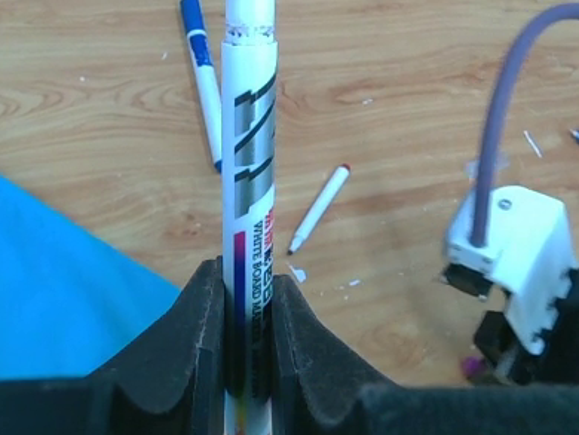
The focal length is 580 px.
(1) What's the distance from my viewpoint to pixel (327, 17)?
Solution: Looks like 490 millimeters.
(2) Compute the depth of pixel (235, 351) in camera coordinates.
Solution: Close to 122 millimeters.
(3) Compute the depth of pixel (489, 178) in camera coordinates.
Solution: Its depth is about 287 millimeters.
(4) Give me the depth of pixel (495, 9).
Solution: Approximately 556 millimeters.
(5) What's the depth of pixel (400, 150) in this frame?
Solution: Roughly 469 millimeters.
(6) Out of pixel (279, 296) and pixel (453, 262), which is closer in?
Solution: Pixel (279, 296).
